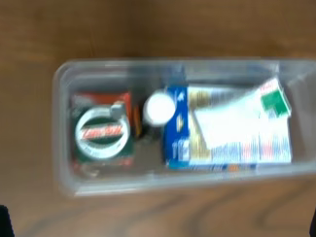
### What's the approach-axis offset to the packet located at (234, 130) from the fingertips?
26.3 centimeters

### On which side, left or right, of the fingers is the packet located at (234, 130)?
Right

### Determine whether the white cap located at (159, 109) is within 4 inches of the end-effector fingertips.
No

